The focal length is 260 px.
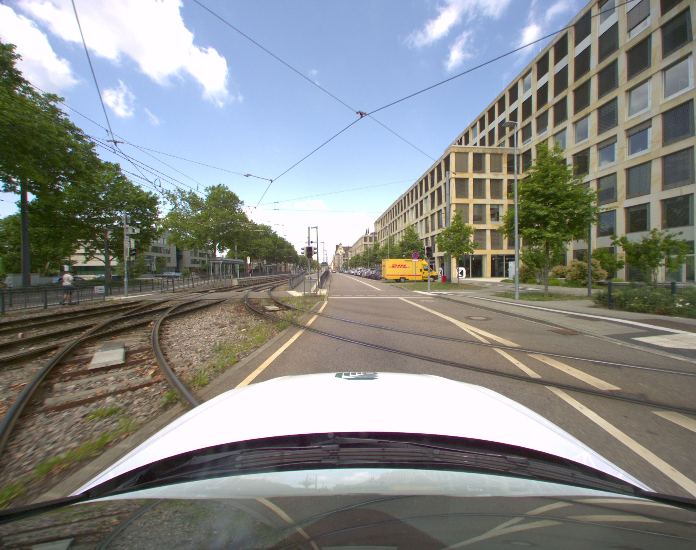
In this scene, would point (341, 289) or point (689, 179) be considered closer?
point (341, 289)

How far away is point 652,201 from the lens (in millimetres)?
23189

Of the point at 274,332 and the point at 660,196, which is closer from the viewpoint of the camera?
the point at 274,332

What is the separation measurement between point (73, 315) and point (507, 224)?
19643 mm

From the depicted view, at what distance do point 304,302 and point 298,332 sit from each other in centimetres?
527

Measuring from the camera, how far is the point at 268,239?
258ft

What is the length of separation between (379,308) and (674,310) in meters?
8.36

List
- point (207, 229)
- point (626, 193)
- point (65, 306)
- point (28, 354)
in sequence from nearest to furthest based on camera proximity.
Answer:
point (28, 354)
point (65, 306)
point (626, 193)
point (207, 229)

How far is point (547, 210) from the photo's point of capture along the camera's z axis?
12.9 m

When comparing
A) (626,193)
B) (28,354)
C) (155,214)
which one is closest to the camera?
(28,354)

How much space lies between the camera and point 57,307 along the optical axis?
37.8ft

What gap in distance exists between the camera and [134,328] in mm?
7813

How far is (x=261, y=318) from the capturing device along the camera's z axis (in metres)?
7.53

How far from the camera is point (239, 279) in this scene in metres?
32.5

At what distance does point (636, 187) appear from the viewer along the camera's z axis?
24.7m

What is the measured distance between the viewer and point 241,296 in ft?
48.3

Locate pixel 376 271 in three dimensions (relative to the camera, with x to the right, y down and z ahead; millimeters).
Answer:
(3573, -329, 39489)

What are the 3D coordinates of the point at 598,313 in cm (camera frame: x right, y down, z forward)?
(688, 109, 729)

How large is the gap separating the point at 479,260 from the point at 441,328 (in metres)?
44.3

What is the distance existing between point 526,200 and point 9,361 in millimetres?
18747

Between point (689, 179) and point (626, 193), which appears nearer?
point (689, 179)

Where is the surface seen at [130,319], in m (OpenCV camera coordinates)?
(-8.05, 1.63, 9.42)

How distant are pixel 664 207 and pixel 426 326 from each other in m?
31.0
